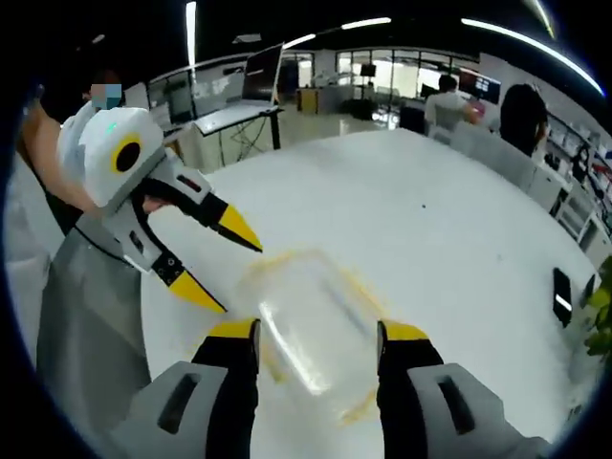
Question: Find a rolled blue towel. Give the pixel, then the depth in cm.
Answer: not in frame

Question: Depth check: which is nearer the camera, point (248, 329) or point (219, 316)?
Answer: point (248, 329)

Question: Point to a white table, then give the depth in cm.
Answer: (448, 221), 36.1 centimeters

